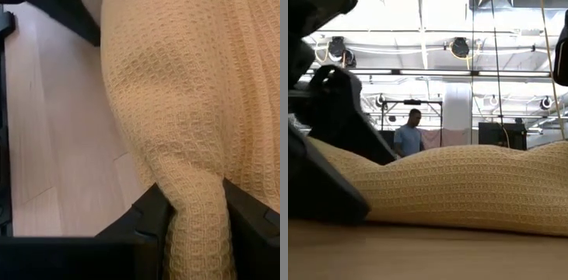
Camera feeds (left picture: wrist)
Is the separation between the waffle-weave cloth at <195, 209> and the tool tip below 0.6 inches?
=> Nope
